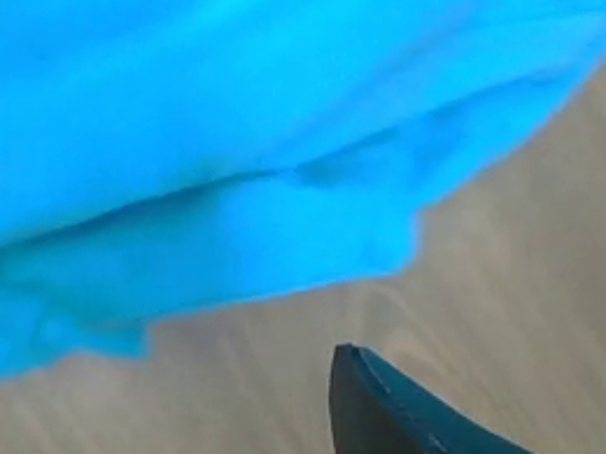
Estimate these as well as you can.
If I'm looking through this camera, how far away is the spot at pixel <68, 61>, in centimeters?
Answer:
The camera is 17.9 centimeters from the spot at pixel <68, 61>.
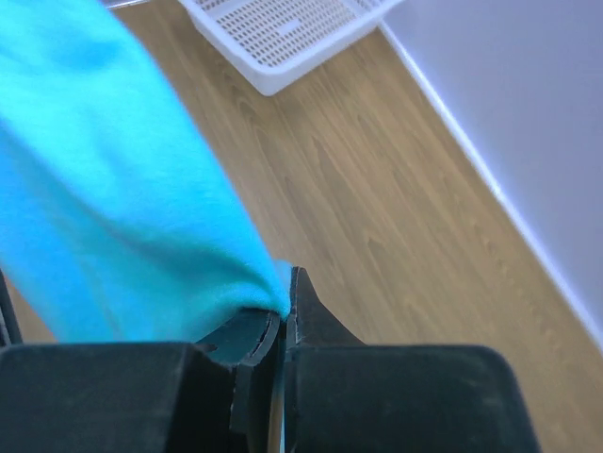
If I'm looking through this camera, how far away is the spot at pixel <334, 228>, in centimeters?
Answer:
The camera is 55.2 centimeters from the spot at pixel <334, 228>.
